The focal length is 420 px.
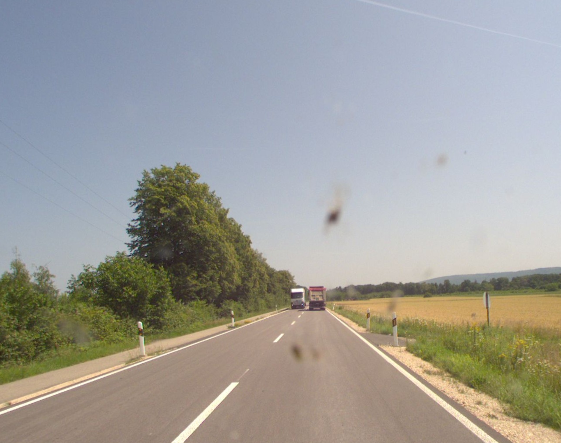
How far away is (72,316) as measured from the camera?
754 inches

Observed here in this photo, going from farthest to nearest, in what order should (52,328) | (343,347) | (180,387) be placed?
(52,328) > (343,347) > (180,387)

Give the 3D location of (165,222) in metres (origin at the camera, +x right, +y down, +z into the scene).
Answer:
(-11.38, 0.27, 43.96)

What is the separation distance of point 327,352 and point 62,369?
27.7 feet

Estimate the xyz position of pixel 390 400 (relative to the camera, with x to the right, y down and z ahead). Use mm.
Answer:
(1663, 2635, 5950)

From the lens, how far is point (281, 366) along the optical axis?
946 cm

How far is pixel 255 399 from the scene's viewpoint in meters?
6.41

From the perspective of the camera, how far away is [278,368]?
9229 millimetres

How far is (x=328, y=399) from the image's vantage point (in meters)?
5.99

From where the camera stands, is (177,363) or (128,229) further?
(128,229)

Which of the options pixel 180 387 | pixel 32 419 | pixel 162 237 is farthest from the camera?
pixel 162 237

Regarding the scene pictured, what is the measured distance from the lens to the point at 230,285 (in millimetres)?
46720

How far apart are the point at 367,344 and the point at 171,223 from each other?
3249 centimetres

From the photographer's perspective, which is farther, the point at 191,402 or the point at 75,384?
the point at 75,384

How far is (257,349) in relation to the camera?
1304 centimetres

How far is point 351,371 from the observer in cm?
858

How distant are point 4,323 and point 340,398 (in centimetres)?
1222

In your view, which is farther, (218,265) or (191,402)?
(218,265)

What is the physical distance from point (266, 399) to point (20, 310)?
13635 millimetres

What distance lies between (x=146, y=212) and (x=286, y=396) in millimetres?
38949

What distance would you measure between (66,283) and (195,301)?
27.5 meters

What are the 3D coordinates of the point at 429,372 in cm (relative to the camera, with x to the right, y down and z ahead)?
(315, 312, 840)

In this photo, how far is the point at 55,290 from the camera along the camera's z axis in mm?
56663
